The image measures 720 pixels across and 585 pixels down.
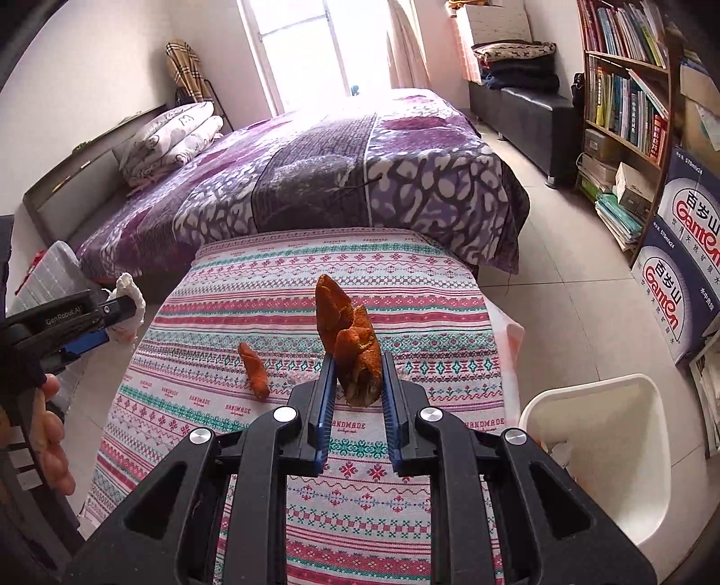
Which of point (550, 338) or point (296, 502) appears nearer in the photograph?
point (296, 502)

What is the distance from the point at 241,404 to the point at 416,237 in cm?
37.1

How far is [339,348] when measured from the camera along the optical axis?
105mm

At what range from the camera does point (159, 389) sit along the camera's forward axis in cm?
33.2

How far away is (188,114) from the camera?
1274 mm

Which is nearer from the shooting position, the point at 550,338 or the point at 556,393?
the point at 556,393

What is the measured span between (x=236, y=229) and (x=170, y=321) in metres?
0.267

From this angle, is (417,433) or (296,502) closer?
(417,433)

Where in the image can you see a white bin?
(630,455)

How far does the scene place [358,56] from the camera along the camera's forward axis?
174.5cm

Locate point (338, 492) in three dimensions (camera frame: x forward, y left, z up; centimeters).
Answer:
(21.6, 2.1, -19.0)

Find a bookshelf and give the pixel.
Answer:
(630, 90)

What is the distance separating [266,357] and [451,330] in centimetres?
23.5

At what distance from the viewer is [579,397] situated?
0.223 meters

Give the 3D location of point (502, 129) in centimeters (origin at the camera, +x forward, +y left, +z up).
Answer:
(130.3, -86.2, 99.8)

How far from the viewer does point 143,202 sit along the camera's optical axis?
0.962 meters

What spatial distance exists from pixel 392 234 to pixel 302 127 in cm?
79.0

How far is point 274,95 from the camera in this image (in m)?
2.015

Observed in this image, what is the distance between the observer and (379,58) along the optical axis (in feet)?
5.689
